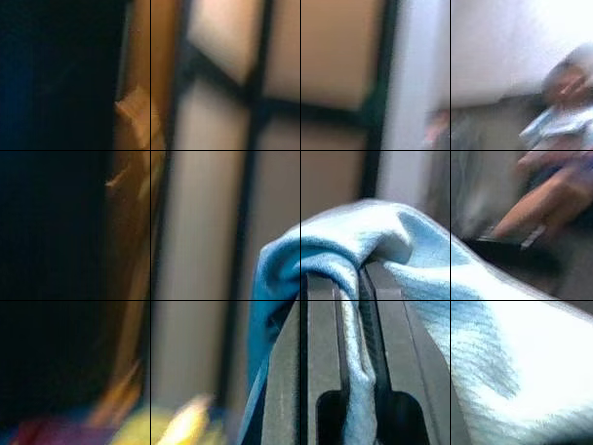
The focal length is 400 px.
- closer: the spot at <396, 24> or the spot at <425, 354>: the spot at <425, 354>
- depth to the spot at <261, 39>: 96.6 cm
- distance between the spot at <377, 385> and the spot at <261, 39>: 102.2 cm
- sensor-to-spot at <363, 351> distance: 7.7 cm
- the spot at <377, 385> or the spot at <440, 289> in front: the spot at <377, 385>
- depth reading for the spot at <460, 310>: 9.9 cm
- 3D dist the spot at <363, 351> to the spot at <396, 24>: 112.7 cm
